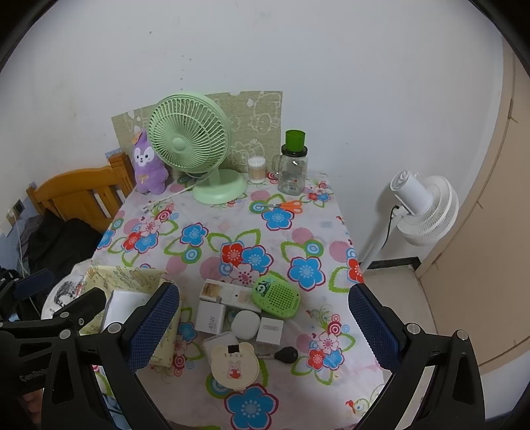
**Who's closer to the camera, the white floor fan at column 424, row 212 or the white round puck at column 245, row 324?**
The white round puck.

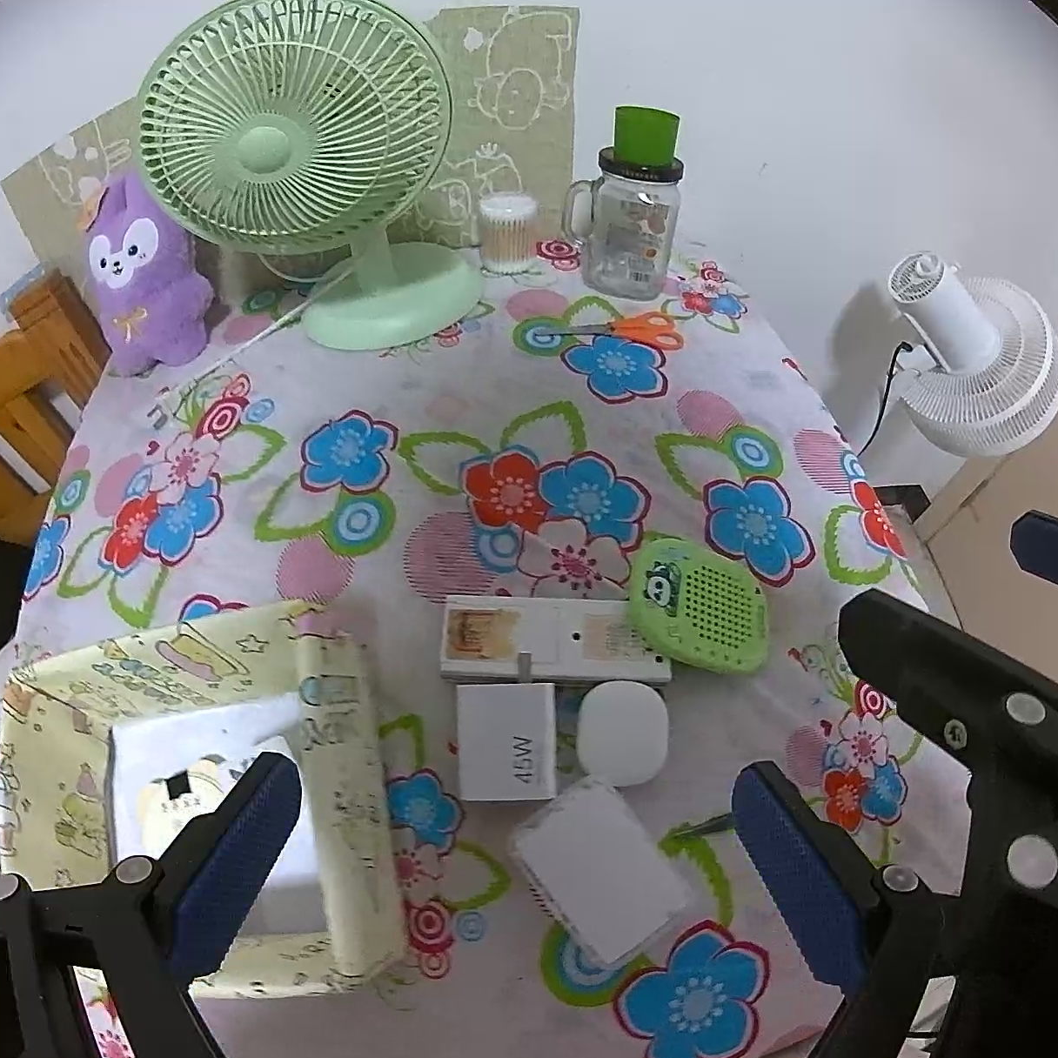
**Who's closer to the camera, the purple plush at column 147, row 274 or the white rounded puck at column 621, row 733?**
The white rounded puck.

